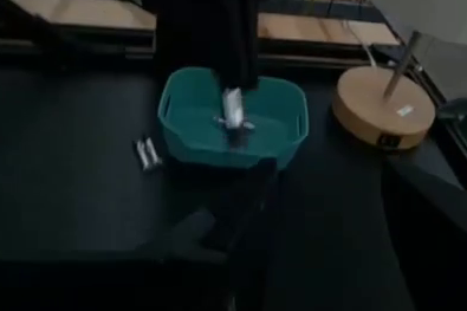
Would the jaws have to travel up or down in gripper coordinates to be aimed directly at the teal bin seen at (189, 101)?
down
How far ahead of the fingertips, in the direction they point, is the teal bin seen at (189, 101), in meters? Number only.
0.339
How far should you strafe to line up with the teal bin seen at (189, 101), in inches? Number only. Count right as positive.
-5.2
